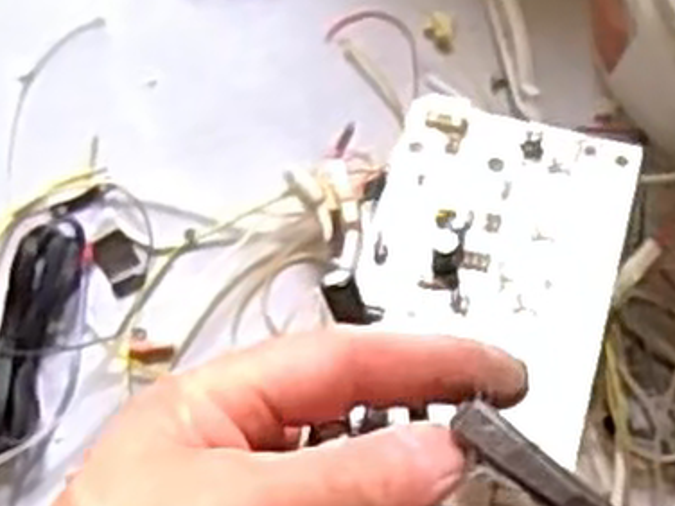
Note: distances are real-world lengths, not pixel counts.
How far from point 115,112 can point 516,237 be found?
0.399 metres

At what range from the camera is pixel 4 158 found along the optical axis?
2.425 ft

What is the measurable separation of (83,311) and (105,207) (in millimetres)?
57

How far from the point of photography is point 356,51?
761 millimetres

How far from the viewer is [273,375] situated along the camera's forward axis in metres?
0.330

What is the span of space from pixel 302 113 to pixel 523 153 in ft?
1.157

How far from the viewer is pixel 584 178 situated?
0.407 meters

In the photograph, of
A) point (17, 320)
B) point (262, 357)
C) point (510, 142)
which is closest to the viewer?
point (262, 357)

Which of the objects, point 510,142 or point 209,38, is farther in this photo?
point 209,38

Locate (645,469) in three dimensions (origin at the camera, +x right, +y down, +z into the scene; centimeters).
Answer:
(16.0, 11.2, 71.8)

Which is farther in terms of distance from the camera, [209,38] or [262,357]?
[209,38]

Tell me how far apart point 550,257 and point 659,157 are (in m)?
0.378

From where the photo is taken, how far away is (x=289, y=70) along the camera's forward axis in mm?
758

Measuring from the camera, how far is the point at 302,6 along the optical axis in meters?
0.764

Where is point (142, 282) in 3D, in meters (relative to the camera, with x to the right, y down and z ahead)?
(-0.104, 0.016, 0.737)

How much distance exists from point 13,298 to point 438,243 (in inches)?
15.39

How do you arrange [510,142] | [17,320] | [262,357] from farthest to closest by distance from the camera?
[17,320] → [510,142] → [262,357]

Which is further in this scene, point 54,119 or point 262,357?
point 54,119

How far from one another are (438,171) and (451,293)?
4.3cm

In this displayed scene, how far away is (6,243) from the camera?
0.731m

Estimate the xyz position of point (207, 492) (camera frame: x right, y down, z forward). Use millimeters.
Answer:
(-28, 51, 297)

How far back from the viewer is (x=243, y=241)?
0.743m

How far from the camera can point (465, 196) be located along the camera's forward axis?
1.326 ft
